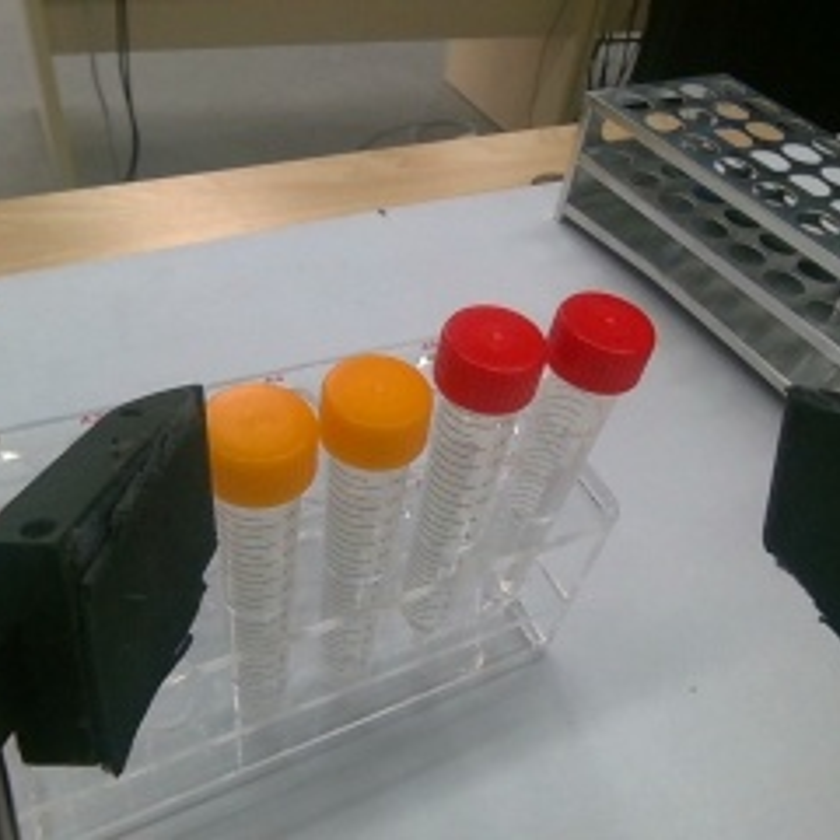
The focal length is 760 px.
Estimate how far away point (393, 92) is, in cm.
221.2
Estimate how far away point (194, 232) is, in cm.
41.4
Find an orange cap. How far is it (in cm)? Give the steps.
Pixel: (260, 418)
Opposite edges: (262, 386), (262, 505)
Size in pixels = 505 - 386 = 119 px
Real size ~ 2.1 cm
Depth = focal length * real size / size in pixels = 760 * 2.1 / 119 = 13.4 cm
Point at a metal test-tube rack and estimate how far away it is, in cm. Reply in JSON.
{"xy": [726, 194], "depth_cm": 32.9}
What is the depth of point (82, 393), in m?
0.294
